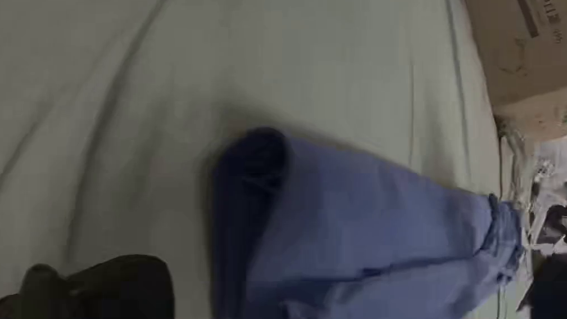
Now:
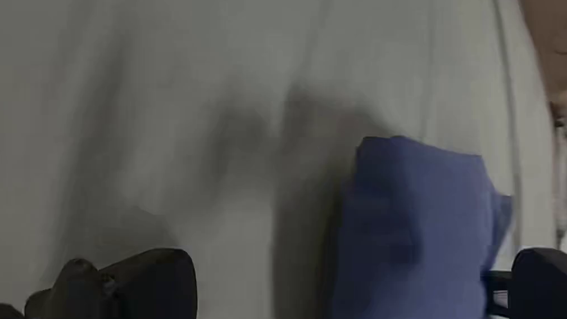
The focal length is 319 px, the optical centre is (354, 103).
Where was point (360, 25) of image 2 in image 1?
[370, 69]
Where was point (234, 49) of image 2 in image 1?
[309, 95]
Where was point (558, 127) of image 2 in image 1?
[502, 136]
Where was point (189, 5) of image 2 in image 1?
[281, 64]
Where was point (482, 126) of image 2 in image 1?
[444, 138]
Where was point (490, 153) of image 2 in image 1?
[450, 160]
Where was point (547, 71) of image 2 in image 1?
[493, 86]
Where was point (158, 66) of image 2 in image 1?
[273, 110]
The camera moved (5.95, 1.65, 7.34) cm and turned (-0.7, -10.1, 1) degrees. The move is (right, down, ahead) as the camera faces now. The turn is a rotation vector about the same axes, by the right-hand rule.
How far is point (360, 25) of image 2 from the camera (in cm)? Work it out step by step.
Same point in image 1: (370, 69)
Lens distortion: small
Corrected for the turn = (370, 69) rotated by (0.7, 10.1, -1) degrees = (427, 63)
Parallax in x = 427 - 360 = 67 px
Pixels from centre = 427 - 354 = 73 px
Depth = (focal length × move right - pixels from centre × move ahead) / parallax = (319 × 5.95 - 73 × 7.34) / 67 = (1898.05 - 535.82) / 67 = 1362.23 / 67 = 20.3 cm
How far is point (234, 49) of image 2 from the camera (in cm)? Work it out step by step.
Same point in image 1: (309, 95)
Lens distortion: too large to triangulate
Depth by eye ≈ 13.2 cm
